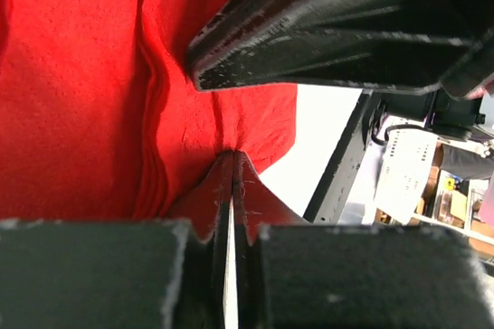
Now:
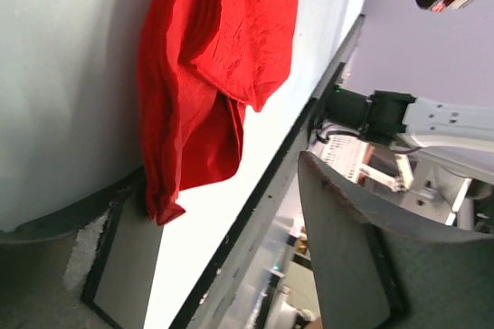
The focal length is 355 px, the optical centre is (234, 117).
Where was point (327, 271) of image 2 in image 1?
on the gripper
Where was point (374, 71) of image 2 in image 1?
hidden
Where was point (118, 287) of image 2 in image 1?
on the gripper
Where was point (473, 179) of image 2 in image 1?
out of view
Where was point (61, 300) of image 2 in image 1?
on the gripper
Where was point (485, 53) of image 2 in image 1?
out of view
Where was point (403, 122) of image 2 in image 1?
[479, 111]
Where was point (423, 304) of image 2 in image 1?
on the gripper
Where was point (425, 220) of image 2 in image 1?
on the gripper
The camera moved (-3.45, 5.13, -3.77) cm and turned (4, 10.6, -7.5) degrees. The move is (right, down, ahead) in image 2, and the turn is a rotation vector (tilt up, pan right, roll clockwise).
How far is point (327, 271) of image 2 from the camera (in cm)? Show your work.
Match in image 1: it moves with the camera, so can't triangulate
Depth: about 10.1 cm
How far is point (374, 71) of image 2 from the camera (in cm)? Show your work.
Match in image 1: hidden, so can't triangulate
Depth: about 87.2 cm
